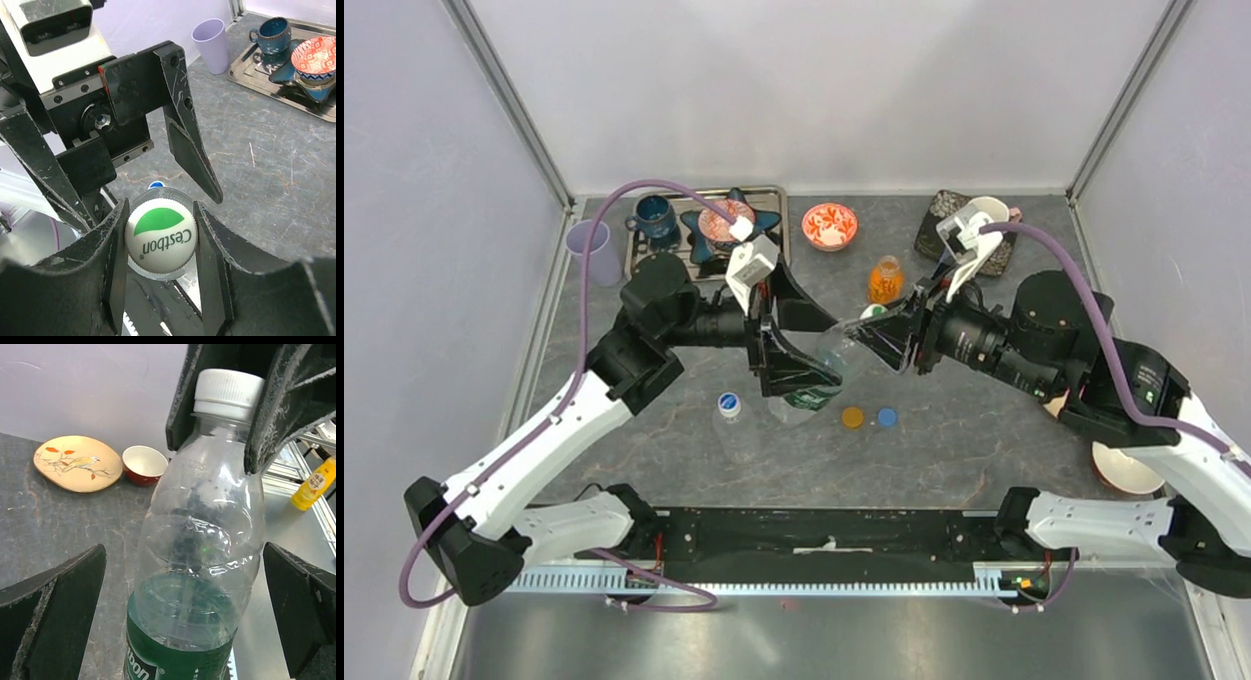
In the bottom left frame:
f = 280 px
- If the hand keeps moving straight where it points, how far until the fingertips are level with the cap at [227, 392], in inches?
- 0.9 in
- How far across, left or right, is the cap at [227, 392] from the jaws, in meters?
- Right: 0.018 m
